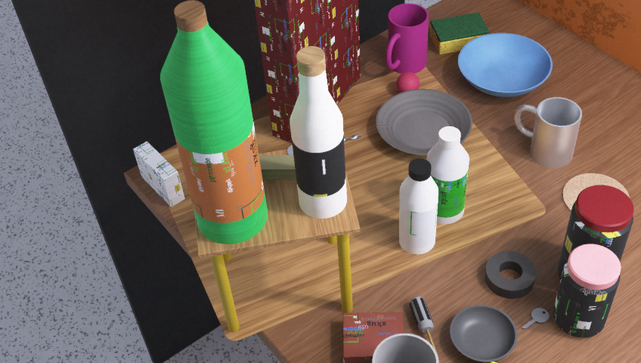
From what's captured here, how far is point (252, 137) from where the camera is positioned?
945mm

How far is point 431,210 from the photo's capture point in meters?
1.175

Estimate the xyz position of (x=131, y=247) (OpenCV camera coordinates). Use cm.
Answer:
(-41.4, 14.5, 188.0)

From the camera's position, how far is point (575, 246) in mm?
1115

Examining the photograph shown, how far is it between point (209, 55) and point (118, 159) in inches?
35.79

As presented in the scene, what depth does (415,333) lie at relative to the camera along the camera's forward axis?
3.767ft

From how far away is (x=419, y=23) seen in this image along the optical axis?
1.493 metres

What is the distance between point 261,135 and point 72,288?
3.913 feet

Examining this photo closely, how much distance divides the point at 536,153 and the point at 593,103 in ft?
0.570

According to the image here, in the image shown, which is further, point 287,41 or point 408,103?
point 408,103

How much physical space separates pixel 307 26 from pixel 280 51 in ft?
0.181

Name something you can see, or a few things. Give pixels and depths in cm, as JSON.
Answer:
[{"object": "bowl", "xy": [483, 333], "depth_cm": 113.7}]

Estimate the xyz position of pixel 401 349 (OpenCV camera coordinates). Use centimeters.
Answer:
(10.0, 21.0, 106.7)

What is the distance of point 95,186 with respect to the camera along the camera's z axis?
1.707 m

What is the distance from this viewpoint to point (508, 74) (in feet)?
4.870

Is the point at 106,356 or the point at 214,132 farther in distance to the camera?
the point at 106,356

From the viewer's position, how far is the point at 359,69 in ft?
4.896

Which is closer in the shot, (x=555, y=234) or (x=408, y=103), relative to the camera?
(x=555, y=234)
